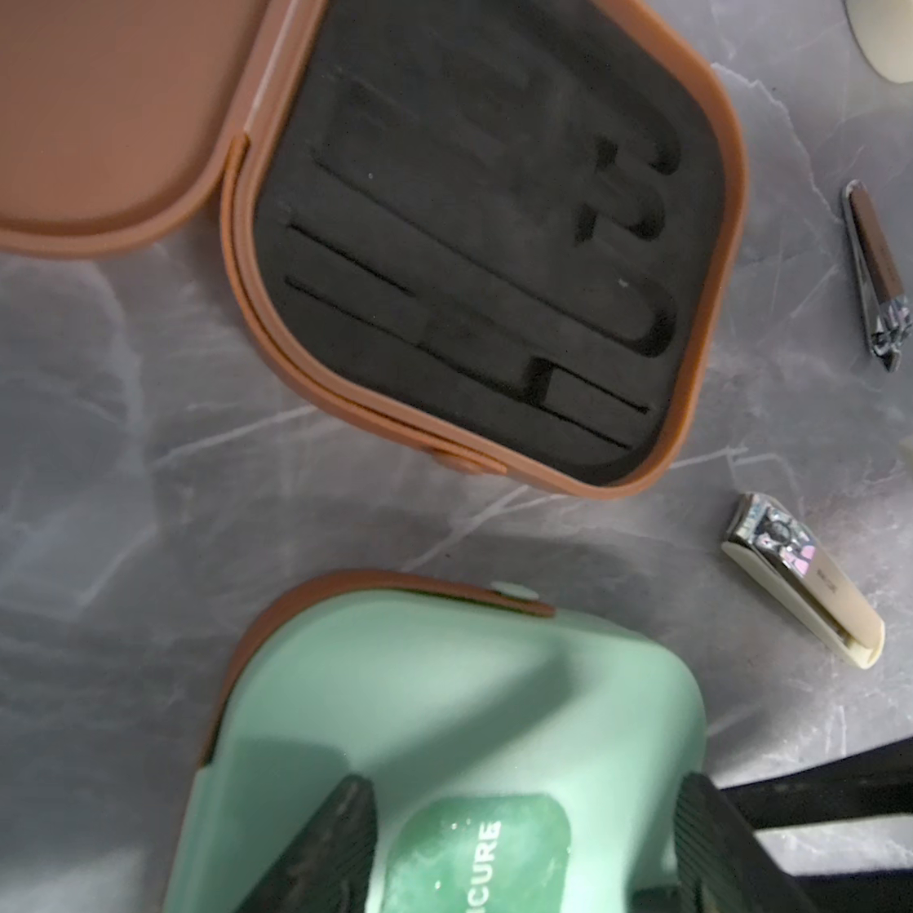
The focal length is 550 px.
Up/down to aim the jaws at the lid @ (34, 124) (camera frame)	up
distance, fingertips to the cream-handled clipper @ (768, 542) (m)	0.092
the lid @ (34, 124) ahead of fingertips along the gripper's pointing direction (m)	0.025
